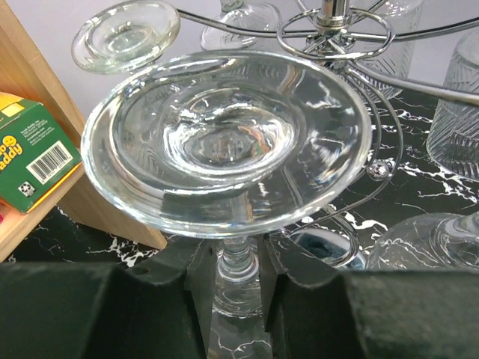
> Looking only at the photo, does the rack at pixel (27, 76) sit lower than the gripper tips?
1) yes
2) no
2) no
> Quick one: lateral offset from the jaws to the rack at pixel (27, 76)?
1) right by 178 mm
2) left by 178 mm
2) left by 178 mm
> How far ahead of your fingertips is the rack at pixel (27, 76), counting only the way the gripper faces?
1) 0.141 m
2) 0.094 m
1) 0.141 m
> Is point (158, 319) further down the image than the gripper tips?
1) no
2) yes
2) yes
